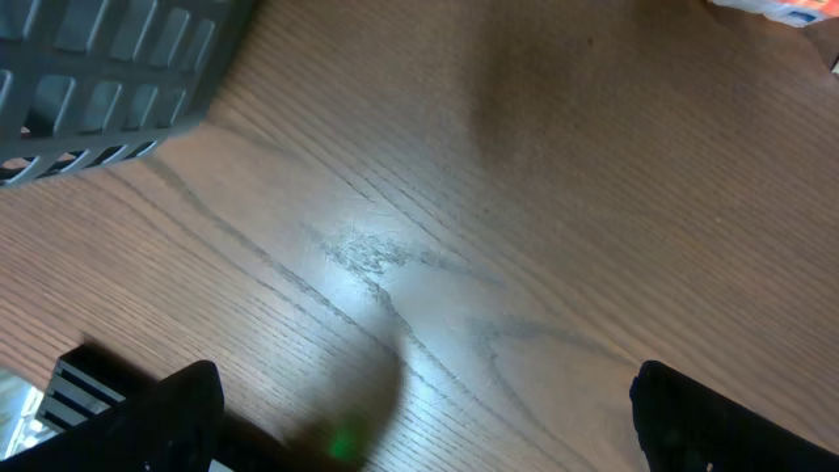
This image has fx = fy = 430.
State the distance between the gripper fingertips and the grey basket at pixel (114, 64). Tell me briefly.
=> Looks like 16 cm.
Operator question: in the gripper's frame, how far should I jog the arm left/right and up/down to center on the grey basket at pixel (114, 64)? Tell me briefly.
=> Move the gripper 12 cm left and 6 cm up.
